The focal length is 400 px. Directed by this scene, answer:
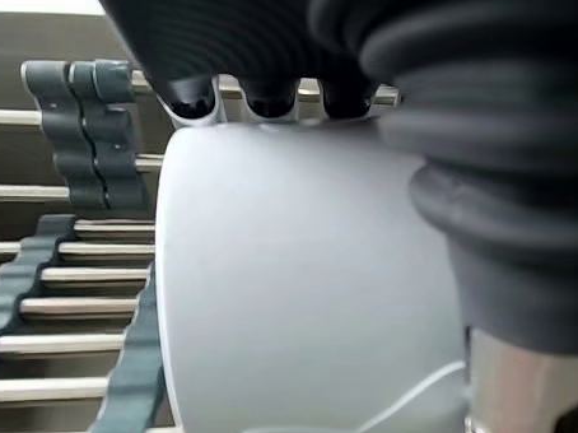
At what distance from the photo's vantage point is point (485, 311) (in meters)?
0.060

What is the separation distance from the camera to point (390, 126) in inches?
2.43

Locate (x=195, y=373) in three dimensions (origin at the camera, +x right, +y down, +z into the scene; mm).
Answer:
(-18, 31, 79)

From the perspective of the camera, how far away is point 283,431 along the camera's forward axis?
3.23 inches

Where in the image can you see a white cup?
(303, 308)

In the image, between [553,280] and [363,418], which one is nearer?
[553,280]

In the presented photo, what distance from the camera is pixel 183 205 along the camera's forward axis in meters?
0.078

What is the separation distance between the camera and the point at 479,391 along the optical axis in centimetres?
6.7

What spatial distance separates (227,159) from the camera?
0.269 ft

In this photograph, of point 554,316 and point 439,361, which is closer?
point 554,316

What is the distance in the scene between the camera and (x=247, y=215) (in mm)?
77

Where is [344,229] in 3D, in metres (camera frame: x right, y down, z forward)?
(0.011, 0.003, 0.075)

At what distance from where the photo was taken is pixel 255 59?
83mm

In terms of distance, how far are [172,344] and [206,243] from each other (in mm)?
22

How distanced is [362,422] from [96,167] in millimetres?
137

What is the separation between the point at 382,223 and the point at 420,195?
0.038 feet

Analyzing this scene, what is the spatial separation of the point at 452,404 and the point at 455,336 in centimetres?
1.5
